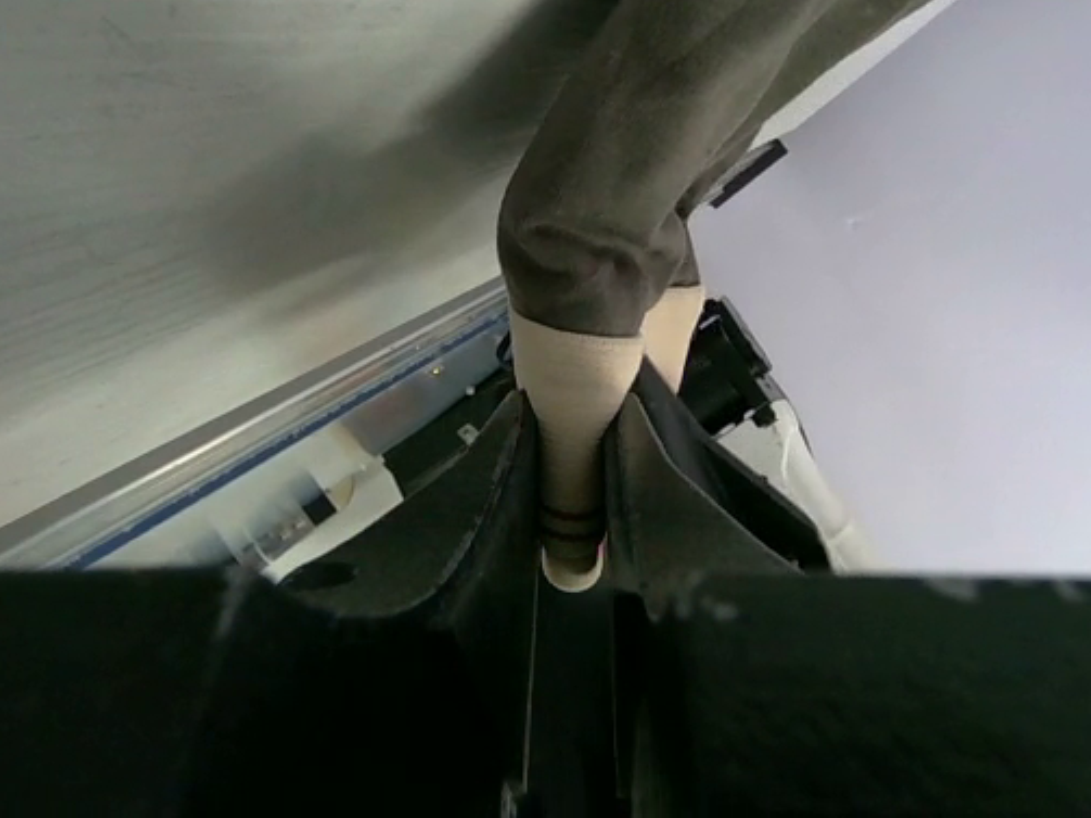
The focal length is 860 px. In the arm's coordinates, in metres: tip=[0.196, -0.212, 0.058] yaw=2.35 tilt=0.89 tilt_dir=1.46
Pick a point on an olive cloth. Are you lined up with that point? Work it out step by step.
Olive cloth: pixel (788, 37)
Going straight down, the gripper lands at: (411, 183)
Gap right in the picture ≈ 0.058 m
Gap up in the picture ≈ 0.030 m
Picture right, in the arm's axes = (cos(yaw), sin(yaw)) = (cos(2.35), sin(2.35)) = (-0.703, 0.711)
Picture up, in the arm's axes = (-sin(yaw), cos(yaw)) = (-0.711, -0.703)
Move = gap right * picture right + gap up * picture up = 0.058 * (-0.703, 0.711) + 0.030 * (-0.711, -0.703) = (-0.062, 0.020) m
New position = tip + move = (0.196, -0.212) + (-0.062, 0.020) = (0.134, -0.192) m
Length of the move = sqrt((-0.062)^2 + 0.020^2) = 0.065 m
Lined up (within 0.02 m)? 0.065 >= 0.02, so no
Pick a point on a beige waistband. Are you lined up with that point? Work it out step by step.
Beige waistband: pixel (571, 428)
Going straight down, the gripper lands at: (411, 183)
Gap right in the picture ≈ -0.002 m
Gap up in the picture ≈ 0.018 m, ignoring height (the point only appears below the landing spot because of the viewpoint)
Picture right, in the arm's axes = (cos(yaw), sin(yaw)) = (cos(2.35), sin(2.35)) = (-0.703, 0.711)
Picture up, in the arm's axes = (-sin(yaw), cos(yaw)) = (-0.711, -0.703)
Move = gap right * picture right + gap up * picture up = -0.002 * (-0.703, 0.711) + 0.018 * (-0.711, -0.703) = (-0.011, -0.014) m
New position = tip + move = (0.196, -0.212) + (-0.011, -0.014) = (0.185, -0.226) m
Length of the move = sqrt((-0.011)^2 + (-0.014)^2) = 0.018 m
Lined up (within 0.02 m)? 0.018 < 0.02, so yes
